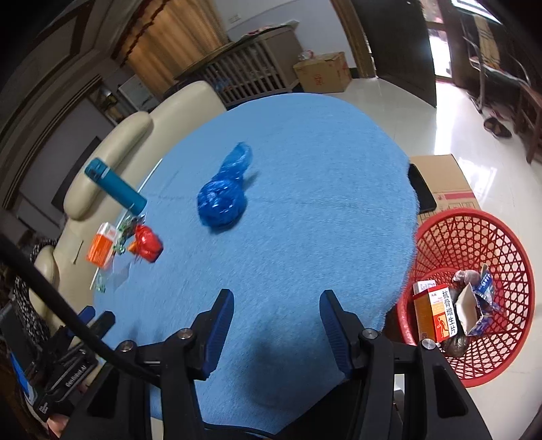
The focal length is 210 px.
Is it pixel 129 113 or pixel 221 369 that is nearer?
pixel 221 369

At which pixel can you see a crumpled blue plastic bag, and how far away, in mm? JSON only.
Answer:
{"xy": [222, 200], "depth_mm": 276}

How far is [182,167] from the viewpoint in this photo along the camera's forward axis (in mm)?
547

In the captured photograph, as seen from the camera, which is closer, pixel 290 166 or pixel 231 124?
pixel 290 166

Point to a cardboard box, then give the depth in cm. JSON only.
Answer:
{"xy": [444, 182], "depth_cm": 36.4}

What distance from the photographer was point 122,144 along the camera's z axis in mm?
599

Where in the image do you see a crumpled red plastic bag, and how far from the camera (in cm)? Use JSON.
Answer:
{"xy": [147, 244], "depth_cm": 34.8}

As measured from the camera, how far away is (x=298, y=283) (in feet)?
0.714

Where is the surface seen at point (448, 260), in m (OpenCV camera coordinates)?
(0.309, 0.040, 0.270)

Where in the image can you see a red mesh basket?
(474,216)

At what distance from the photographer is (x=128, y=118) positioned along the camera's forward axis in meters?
0.619

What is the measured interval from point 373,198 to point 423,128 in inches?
54.92

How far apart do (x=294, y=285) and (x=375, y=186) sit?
16.1cm

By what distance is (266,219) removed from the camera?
0.951 feet

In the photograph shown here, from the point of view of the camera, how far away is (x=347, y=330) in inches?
3.10

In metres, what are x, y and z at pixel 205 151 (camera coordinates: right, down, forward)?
(-0.196, -0.246, 0.533)

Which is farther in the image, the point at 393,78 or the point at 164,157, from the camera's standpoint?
the point at 393,78

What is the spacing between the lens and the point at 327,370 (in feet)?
0.533

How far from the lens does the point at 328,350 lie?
0.170 meters

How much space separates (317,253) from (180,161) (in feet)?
1.852

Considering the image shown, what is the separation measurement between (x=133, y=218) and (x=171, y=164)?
22.2cm
